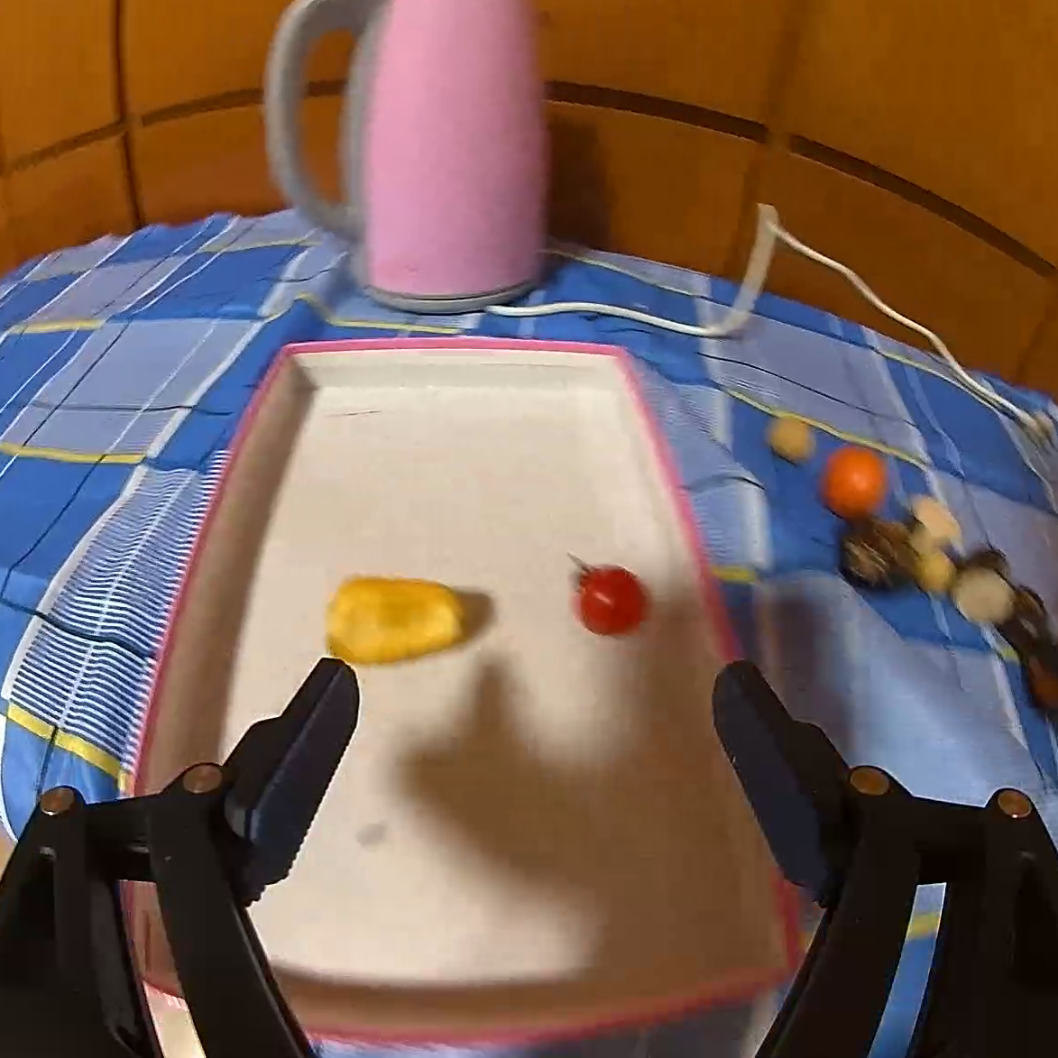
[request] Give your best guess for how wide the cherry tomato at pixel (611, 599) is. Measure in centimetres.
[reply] 2.7 cm
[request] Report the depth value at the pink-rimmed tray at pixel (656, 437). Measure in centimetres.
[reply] 24.9 cm
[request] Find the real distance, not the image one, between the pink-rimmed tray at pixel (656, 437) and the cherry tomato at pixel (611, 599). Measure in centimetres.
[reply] 9.2 cm
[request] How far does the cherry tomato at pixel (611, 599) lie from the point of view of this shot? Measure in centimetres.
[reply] 19.1 cm
